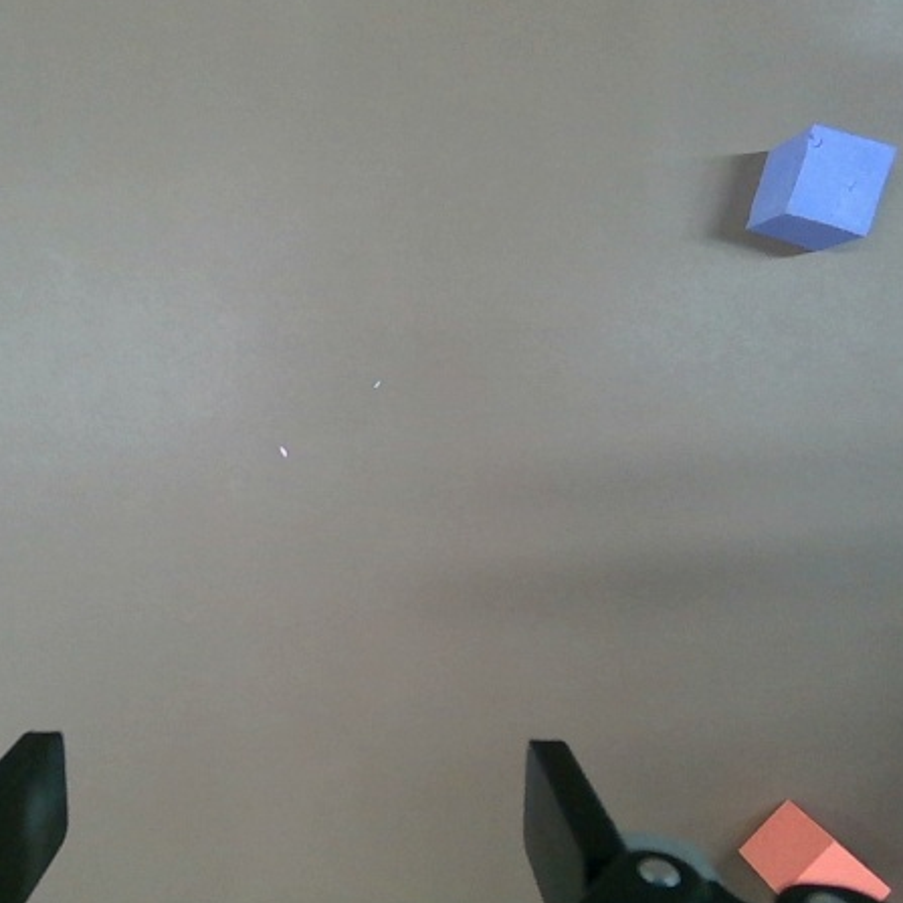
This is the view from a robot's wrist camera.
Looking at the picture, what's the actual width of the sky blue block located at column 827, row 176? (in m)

roughly 0.082 m

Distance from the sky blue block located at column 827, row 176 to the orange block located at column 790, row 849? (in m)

roughly 0.506 m

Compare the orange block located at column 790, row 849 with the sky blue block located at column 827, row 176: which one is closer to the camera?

the sky blue block

